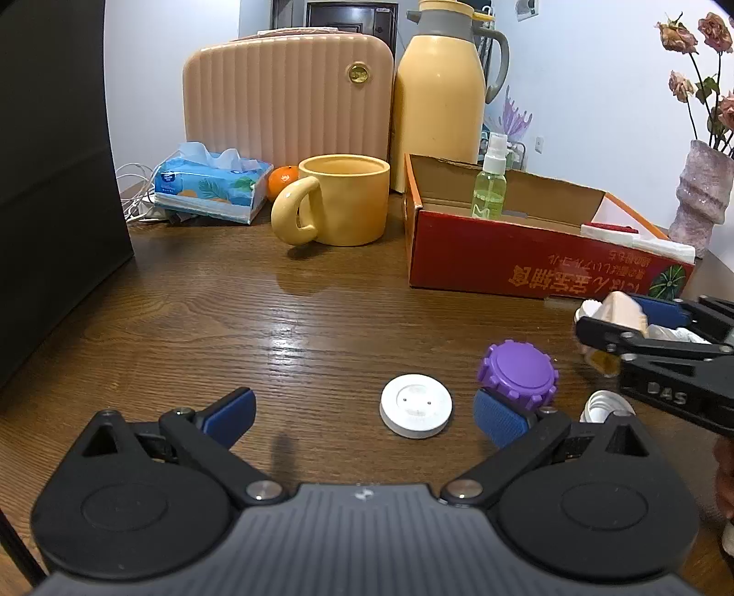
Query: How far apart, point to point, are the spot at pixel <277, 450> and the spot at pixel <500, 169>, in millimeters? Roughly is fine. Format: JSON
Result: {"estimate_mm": 300}
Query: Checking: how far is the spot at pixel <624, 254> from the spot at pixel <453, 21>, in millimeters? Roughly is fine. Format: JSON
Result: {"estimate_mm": 377}
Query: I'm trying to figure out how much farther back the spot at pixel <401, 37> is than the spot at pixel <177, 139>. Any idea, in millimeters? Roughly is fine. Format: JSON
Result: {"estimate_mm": 1063}
